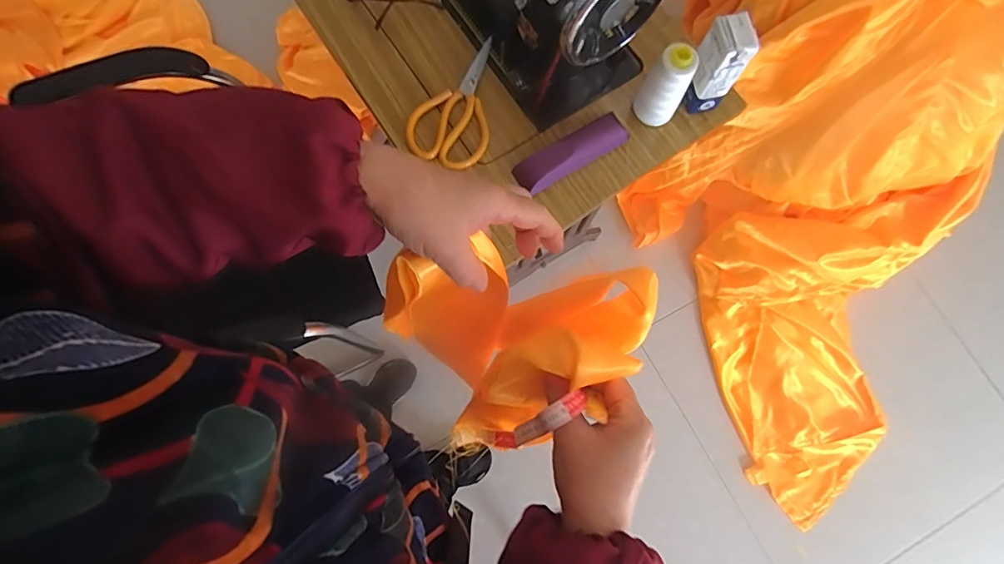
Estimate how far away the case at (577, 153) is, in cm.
62.2
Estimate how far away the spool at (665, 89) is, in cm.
60.5
